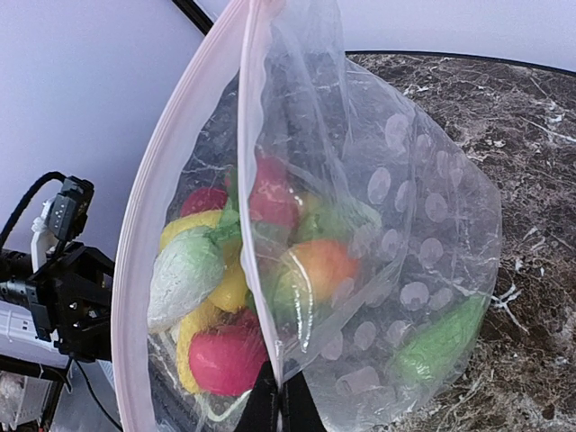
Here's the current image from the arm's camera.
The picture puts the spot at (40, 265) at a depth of 0.223 m.
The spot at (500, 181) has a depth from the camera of 0.314 m.
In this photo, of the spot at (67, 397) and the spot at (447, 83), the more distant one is the spot at (67, 397).
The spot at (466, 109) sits 0.376 m from the camera.
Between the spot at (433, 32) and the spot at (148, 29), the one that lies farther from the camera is the spot at (148, 29).
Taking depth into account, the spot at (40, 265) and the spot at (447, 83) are 0.582 m apart.
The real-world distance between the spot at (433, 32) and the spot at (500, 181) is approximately 0.303 m.
